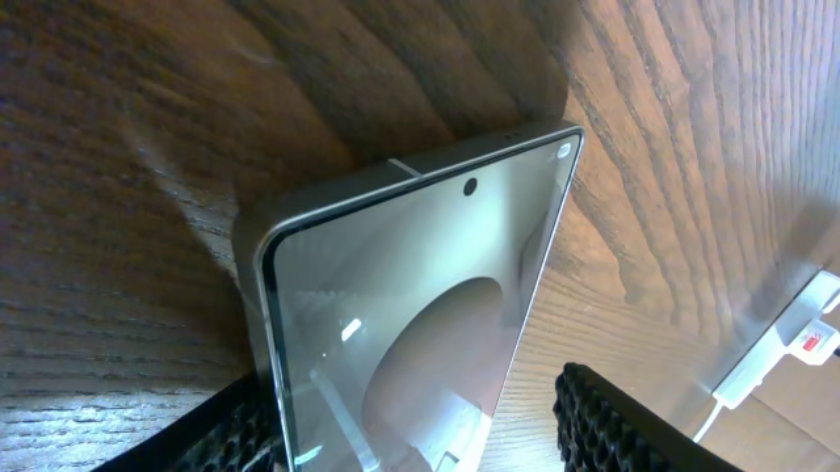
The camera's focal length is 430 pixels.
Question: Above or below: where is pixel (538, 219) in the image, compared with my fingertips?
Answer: above

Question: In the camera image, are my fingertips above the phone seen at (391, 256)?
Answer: no

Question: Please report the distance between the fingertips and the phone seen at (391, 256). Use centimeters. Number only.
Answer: 3.5

